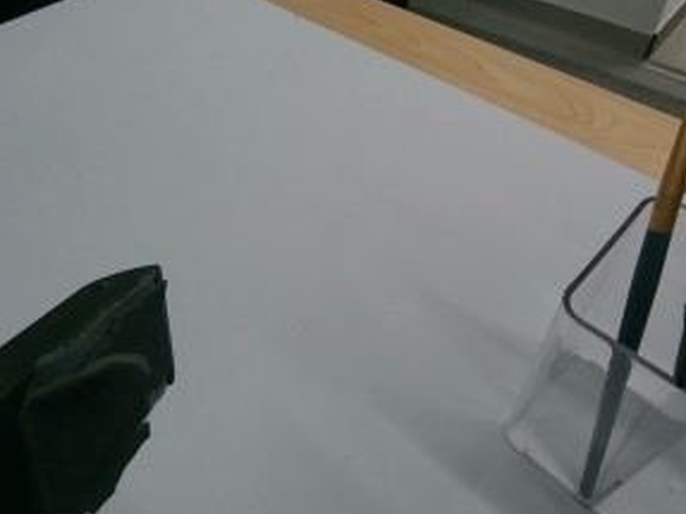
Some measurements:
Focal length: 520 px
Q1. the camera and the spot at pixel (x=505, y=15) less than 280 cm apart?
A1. yes

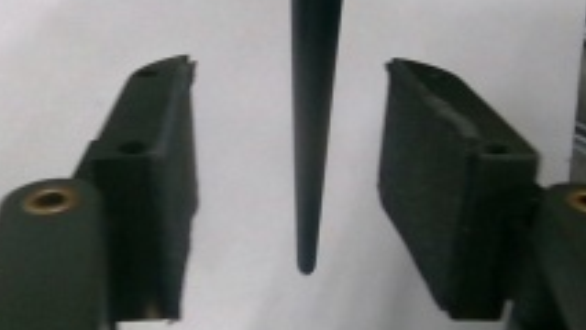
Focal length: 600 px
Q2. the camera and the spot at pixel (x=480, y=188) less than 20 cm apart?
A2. yes

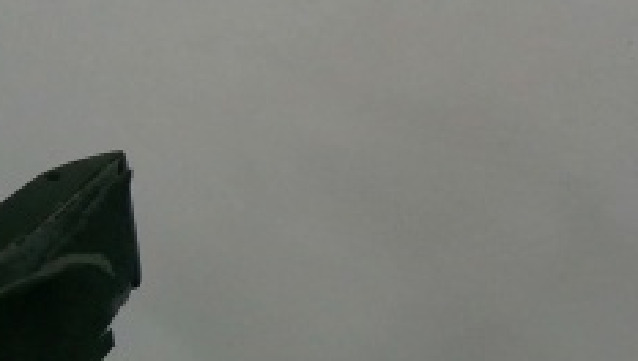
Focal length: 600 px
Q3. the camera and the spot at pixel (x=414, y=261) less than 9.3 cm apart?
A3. no

